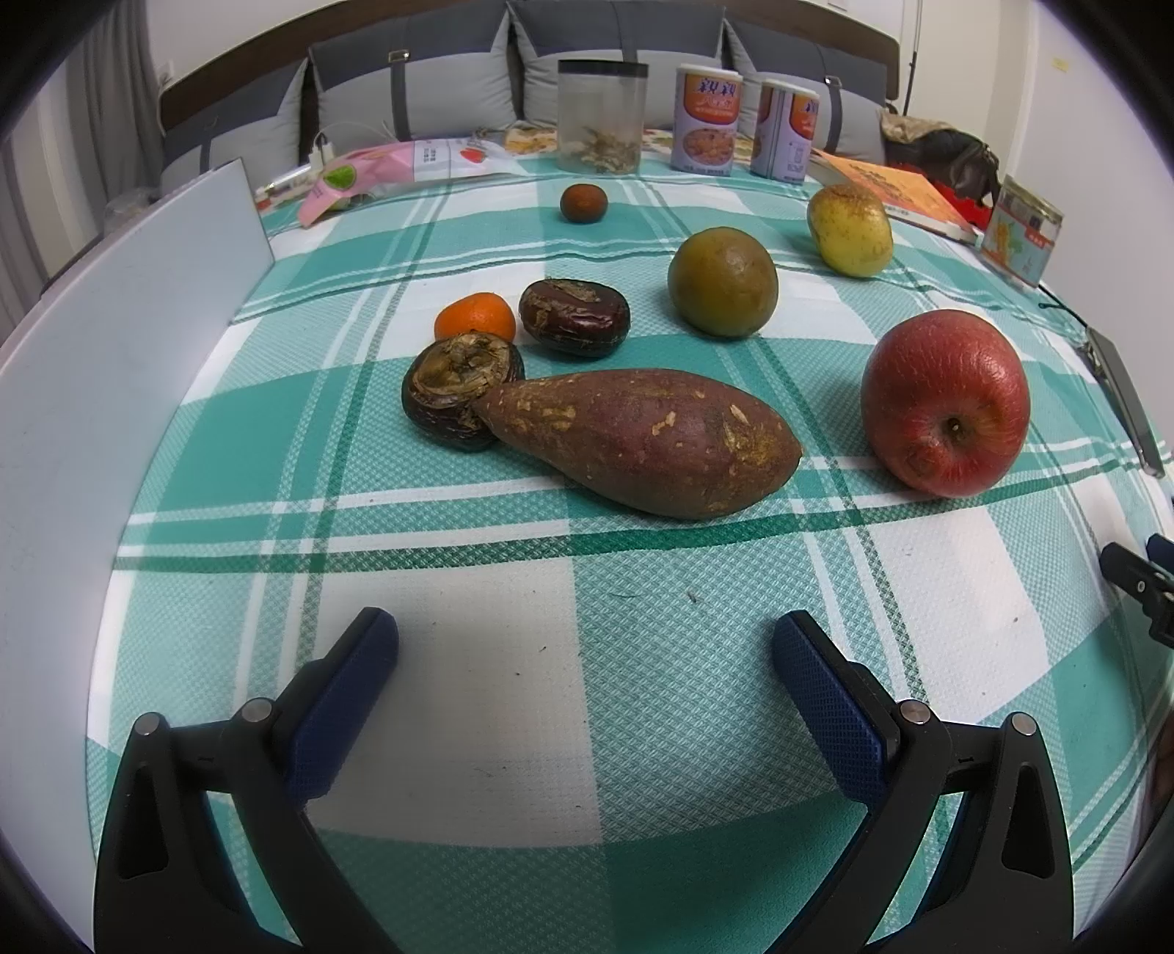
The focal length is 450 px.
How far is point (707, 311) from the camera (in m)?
0.171
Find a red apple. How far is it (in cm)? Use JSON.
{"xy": [943, 389], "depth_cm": 10.3}
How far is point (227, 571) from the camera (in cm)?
11.9
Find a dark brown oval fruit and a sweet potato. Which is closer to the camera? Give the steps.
Dark brown oval fruit: pixel (585, 319), depth ≈ 16.0 cm
Sweet potato: pixel (682, 445), depth ≈ 10.6 cm
Comparison: 10.6 < 16.0
Closer: sweet potato
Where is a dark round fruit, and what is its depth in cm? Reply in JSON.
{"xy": [585, 203], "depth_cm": 25.1}
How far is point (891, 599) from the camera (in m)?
0.112
